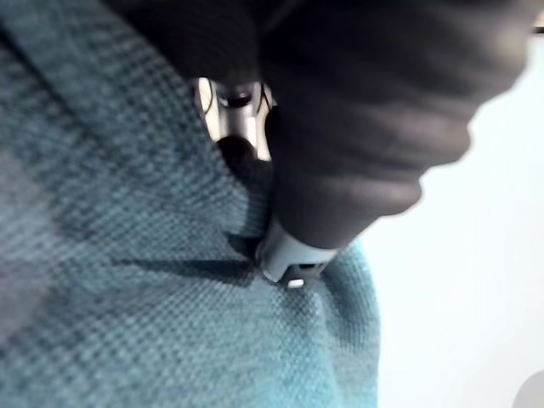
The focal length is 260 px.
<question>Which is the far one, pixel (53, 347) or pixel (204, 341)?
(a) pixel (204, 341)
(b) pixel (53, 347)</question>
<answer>(a) pixel (204, 341)</answer>
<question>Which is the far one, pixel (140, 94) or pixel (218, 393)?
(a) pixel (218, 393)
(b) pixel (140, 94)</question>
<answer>(a) pixel (218, 393)</answer>
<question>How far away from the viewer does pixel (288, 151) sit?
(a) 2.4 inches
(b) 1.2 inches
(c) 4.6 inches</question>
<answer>(a) 2.4 inches</answer>
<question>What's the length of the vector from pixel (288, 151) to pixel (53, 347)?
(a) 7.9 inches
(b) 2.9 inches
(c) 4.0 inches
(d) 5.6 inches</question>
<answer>(b) 2.9 inches</answer>
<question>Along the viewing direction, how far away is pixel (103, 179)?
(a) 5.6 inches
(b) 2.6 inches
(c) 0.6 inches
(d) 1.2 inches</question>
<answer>(b) 2.6 inches</answer>
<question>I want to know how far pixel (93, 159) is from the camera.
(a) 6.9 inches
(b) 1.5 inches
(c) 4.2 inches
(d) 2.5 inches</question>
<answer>(d) 2.5 inches</answer>
